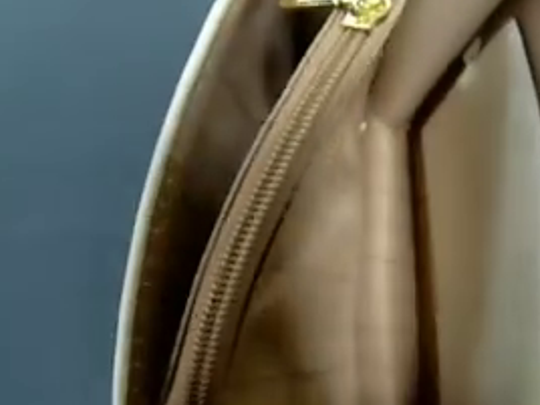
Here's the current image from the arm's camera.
the surface at (x=158, y=31) further from lens than the surface at (x=119, y=277)
Answer: Yes.
How far away from the viewer does the surface at (x=144, y=67) sit?
Answer: 191mm.
How much distance separates the camera from the surface at (x=89, y=256)?
Answer: 169mm.
Estimate depth: the surface at (x=121, y=51).
Answer: 192mm.
